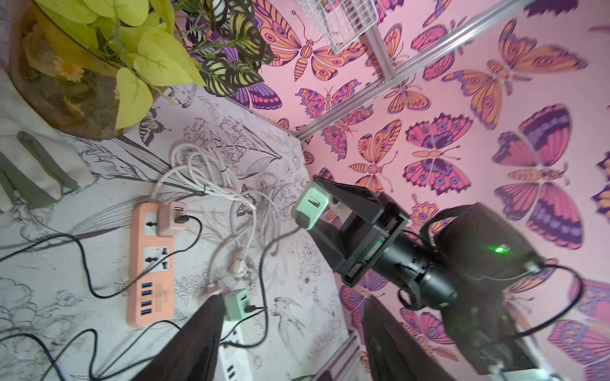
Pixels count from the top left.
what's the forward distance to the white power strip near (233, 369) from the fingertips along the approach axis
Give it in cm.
~12.8 cm

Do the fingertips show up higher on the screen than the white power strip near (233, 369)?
yes

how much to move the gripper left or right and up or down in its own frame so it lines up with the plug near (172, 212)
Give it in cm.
17.7 cm left and 8.4 cm down

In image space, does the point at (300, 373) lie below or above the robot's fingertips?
below

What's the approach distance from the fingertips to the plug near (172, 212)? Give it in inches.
~7.9 in

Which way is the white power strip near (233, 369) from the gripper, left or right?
left

